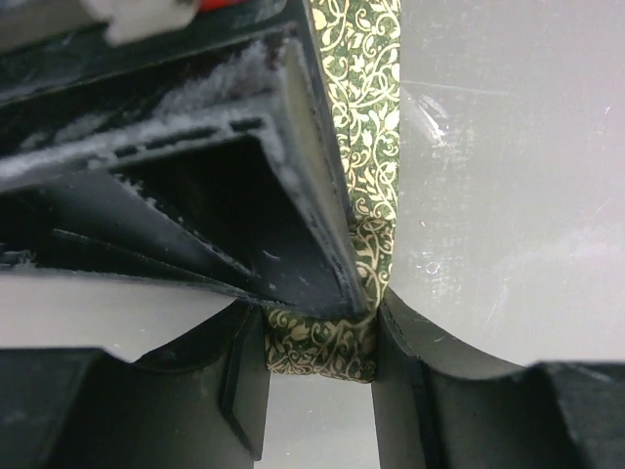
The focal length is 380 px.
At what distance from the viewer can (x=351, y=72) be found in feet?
0.40

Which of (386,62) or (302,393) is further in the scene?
(302,393)

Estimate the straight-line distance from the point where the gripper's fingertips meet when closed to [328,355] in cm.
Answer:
4.8

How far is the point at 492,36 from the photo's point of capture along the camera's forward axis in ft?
0.41

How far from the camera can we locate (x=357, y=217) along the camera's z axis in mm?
136

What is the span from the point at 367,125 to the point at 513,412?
4.13 inches

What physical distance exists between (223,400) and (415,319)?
0.05m

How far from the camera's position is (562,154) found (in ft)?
0.45

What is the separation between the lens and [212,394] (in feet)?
0.20

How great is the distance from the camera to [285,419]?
7.03 inches

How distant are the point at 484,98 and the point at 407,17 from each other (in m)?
0.04

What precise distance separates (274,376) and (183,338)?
0.09m

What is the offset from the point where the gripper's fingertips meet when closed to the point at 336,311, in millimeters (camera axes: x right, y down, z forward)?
(4, 2, -44)

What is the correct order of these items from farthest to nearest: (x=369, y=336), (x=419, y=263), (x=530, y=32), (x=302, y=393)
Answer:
1. (x=302, y=393)
2. (x=419, y=263)
3. (x=530, y=32)
4. (x=369, y=336)

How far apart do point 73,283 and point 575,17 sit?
203 millimetres

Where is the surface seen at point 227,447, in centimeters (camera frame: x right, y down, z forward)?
(-1.8, 4.1, 7.4)

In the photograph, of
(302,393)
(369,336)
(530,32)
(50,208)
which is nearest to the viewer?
(50,208)

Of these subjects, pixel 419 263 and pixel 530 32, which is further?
pixel 419 263

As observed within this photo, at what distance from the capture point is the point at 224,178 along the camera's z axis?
0.07m

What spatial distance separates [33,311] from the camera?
0.15 metres

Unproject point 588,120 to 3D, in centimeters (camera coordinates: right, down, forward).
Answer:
(9.6, -4.1, 13.4)

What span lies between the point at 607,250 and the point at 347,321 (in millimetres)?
122

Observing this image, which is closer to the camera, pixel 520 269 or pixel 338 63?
pixel 338 63

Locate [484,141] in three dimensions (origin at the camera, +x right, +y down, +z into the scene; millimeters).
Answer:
(60, -34, 136)

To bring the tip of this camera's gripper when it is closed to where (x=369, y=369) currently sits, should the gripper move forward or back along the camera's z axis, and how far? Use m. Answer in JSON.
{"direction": "back", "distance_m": 0.045}

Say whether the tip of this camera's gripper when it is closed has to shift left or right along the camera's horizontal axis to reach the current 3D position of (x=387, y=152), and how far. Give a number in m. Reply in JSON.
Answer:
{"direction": "right", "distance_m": 0.023}

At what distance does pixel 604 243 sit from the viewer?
15.2 centimetres
